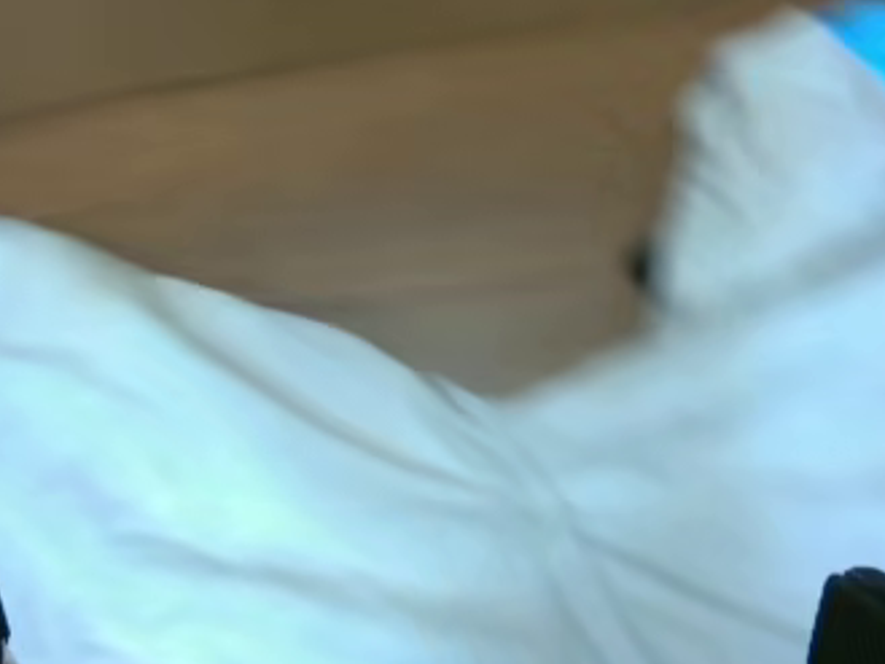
Aligning the TCP with the cloth seen at (356,573) requires a shift to the left.
Projected onto the approach axis, the distance from the fingertips to the cloth seen at (356,573) comes to 26 centimetres.
